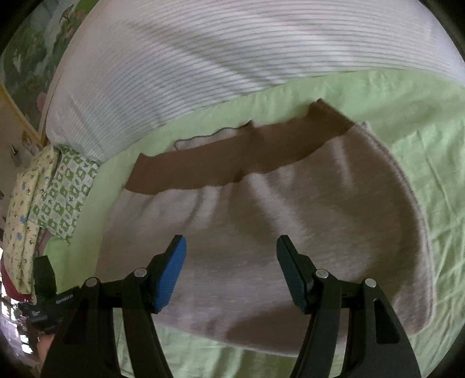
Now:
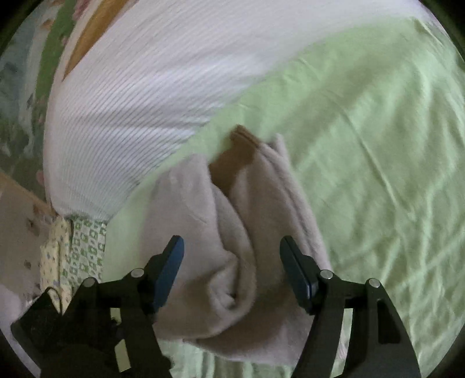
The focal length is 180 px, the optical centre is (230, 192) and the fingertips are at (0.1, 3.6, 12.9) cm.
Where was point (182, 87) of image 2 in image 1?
[274, 40]
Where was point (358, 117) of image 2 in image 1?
[426, 139]
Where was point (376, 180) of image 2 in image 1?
[438, 188]
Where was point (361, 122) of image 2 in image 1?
[429, 143]
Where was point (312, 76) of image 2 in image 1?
[391, 90]
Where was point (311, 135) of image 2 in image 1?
[393, 136]
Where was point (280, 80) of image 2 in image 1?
[364, 80]
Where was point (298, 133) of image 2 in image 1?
[378, 129]
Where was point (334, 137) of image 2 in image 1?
[410, 146]
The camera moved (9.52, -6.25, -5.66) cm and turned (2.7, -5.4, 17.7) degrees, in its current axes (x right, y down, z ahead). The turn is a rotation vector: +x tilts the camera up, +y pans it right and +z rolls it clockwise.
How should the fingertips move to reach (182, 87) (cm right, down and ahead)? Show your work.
In image 1: (274, 40)
Lens distortion: too large to triangulate
Depth: about 26.4 cm
Right of the camera: about -8.1 cm
Down from the camera: about -18.0 cm
From the fingertips = (right, down, depth) - fingertips = (-8.1, -18.0, 26.4) - (0.1, 3.6, 12.9) = (-8.2, -21.6, 13.5) cm
Between the fingers? no
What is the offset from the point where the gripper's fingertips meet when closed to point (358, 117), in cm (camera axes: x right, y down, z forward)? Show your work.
In image 1: (426, 139)
Lens distortion: too large to triangulate
Depth: about 15.9 cm
Right of the camera: about 15.2 cm
Down from the camera: about -8.9 cm
From the fingertips = (right, down, depth) - fingertips = (15.2, -8.9, 15.9) - (0.1, 3.6, 12.9) = (15.1, -12.5, 3.0) cm
Between the fingers? no
